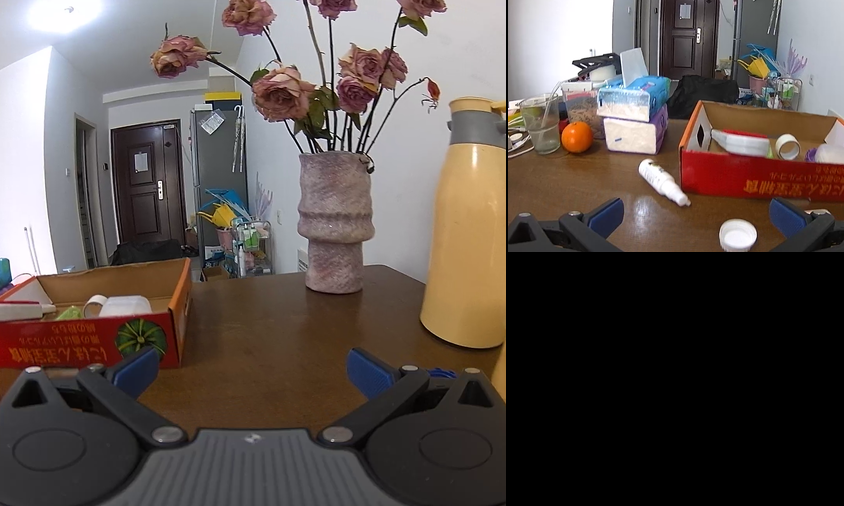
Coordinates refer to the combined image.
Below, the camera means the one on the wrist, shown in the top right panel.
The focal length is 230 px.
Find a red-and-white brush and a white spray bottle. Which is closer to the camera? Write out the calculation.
Red-and-white brush: pixel (741, 140), depth ≈ 26.4 cm
White spray bottle: pixel (663, 182), depth ≈ 30.5 cm
Depths: 26.4 < 30.5
Closer: red-and-white brush
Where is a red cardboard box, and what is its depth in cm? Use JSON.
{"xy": [784, 183], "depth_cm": 29.7}
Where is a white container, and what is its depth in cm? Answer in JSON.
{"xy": [833, 153], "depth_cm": 33.2}
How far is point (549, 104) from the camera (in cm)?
37.6
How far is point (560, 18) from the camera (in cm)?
221.5
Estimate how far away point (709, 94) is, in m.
1.71
